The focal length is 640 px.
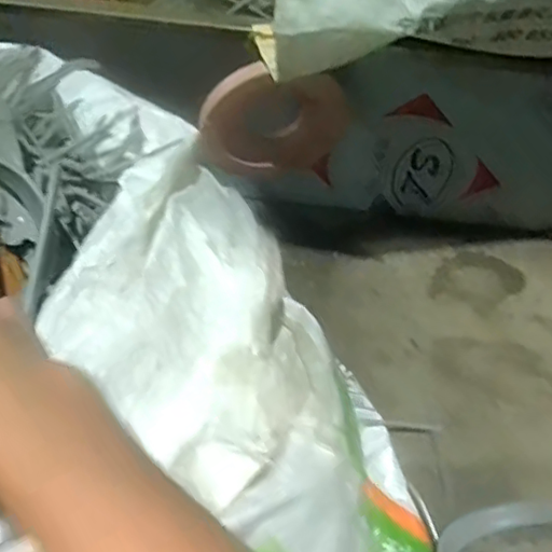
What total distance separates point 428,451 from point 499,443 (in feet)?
0.265

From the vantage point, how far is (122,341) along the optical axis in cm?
43.9

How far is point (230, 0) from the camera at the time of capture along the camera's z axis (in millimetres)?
777

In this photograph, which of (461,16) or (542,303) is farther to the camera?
(542,303)

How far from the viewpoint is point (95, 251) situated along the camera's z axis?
0.478 meters

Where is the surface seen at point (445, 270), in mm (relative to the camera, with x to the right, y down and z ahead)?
(212, -7, 805)

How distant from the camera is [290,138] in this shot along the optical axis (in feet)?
2.338

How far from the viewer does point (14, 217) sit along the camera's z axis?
0.503m

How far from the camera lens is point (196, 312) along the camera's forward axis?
49.0cm

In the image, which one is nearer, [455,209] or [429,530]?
[429,530]

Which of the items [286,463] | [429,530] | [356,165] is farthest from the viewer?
[356,165]

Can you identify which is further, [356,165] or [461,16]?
[356,165]

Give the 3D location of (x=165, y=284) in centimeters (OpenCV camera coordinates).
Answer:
(-8.3, 0.6, 48.4)

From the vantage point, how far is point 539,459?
2.244ft

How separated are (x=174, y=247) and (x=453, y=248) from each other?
0.442 m

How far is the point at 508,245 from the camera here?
83.2cm

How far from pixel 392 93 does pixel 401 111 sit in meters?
0.030

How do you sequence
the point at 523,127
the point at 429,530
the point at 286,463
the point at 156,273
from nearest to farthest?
the point at 286,463, the point at 156,273, the point at 429,530, the point at 523,127

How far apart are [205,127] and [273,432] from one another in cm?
36.3

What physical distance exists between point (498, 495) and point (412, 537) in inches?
4.33

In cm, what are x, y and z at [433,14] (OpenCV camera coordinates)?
(11.9, -19.7, 48.8)

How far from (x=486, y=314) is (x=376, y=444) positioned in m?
0.224

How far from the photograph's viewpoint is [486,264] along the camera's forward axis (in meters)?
0.811
